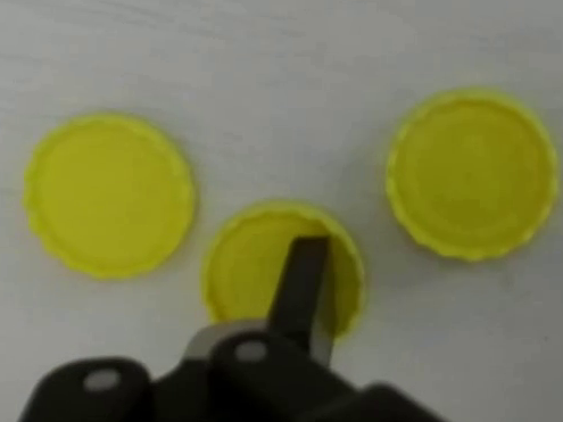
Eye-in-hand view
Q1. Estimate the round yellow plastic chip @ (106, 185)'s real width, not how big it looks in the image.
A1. about 32 mm

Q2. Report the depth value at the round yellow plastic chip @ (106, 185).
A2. about 158 mm

